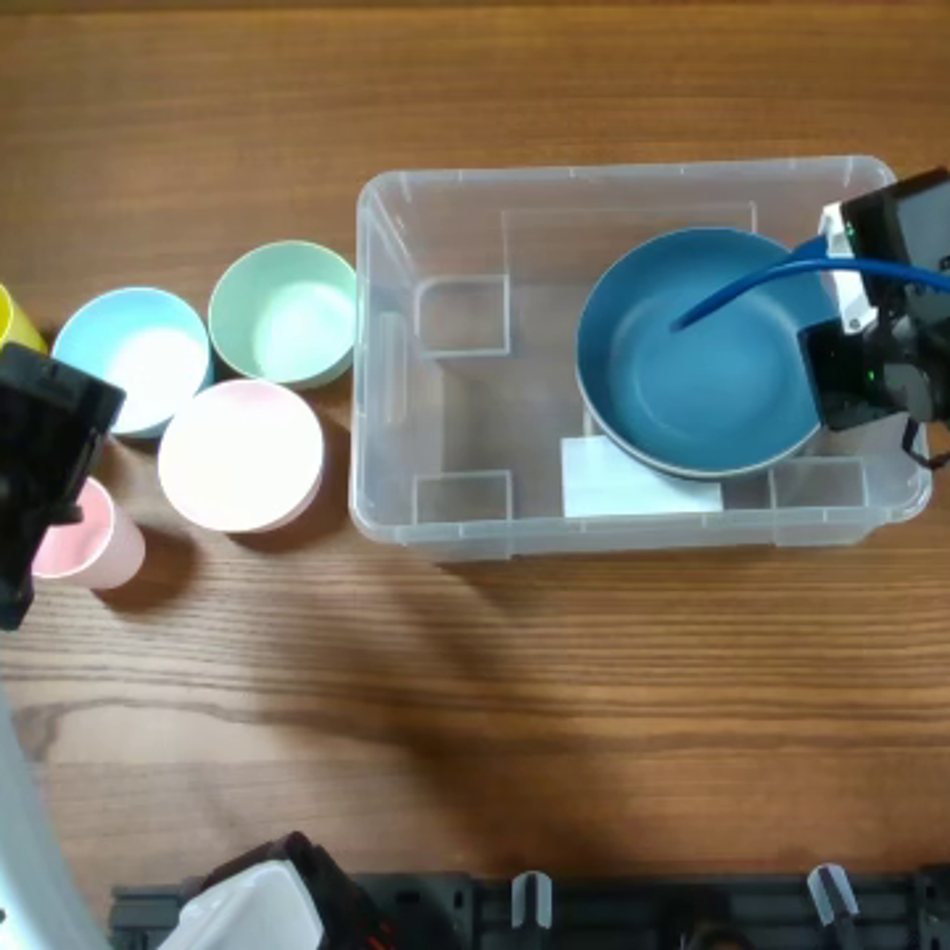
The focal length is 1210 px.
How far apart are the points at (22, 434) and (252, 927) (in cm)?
27.4
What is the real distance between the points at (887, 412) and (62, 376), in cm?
46.9
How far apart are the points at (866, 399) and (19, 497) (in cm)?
46.8
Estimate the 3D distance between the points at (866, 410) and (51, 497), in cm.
46.0
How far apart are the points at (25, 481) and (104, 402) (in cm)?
7.2
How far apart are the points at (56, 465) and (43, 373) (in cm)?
5.3
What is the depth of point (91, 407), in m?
0.63
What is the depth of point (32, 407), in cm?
60.7
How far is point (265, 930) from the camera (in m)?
0.62
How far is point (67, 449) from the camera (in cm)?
61.0
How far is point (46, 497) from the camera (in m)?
0.60
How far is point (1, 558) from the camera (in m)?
0.61
